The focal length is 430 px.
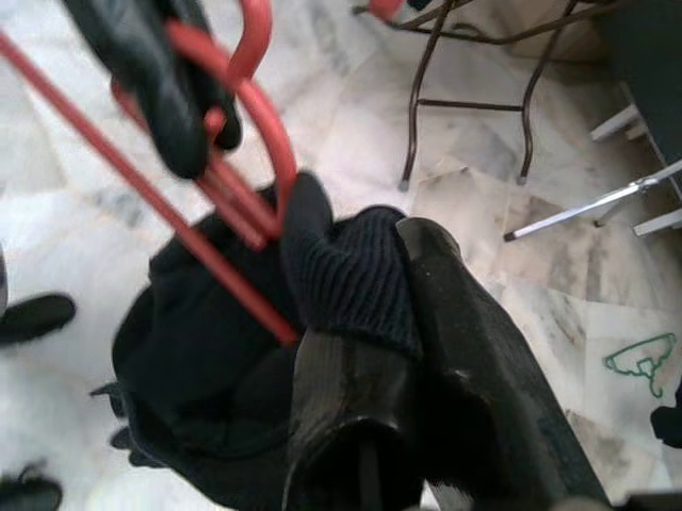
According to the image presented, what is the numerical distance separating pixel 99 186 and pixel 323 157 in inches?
19.50

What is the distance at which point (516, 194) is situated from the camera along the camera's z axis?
4.280 feet

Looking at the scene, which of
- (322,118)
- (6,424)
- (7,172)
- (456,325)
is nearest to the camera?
(456,325)

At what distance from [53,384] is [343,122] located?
2.774 feet

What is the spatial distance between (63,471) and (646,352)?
4.868ft

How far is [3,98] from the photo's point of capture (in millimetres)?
847

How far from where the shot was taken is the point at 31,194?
0.808 metres

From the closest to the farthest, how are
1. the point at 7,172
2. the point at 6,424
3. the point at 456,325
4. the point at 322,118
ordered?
1. the point at 456,325
2. the point at 6,424
3. the point at 7,172
4. the point at 322,118

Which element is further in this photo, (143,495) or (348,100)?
(348,100)

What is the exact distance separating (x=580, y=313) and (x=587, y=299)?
0.208 feet

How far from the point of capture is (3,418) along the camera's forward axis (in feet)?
2.193

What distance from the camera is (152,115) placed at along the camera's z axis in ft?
0.415

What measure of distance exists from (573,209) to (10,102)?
1.312 metres

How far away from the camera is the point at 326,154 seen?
3.510 ft

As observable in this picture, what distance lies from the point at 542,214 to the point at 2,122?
53.96 inches

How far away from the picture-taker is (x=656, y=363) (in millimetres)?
1290

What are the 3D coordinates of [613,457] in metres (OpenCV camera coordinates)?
(0.690, 0.528, 1.097)

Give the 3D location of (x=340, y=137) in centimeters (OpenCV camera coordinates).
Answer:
(-0.5, -28.9, 110.5)

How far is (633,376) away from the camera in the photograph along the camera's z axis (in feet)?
4.051

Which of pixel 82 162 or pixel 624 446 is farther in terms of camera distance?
pixel 624 446

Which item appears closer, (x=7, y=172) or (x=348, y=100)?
(x=7, y=172)

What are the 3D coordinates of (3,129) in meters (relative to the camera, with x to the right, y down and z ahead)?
(-0.652, -0.233, 0.827)

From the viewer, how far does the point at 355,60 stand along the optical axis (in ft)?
4.023
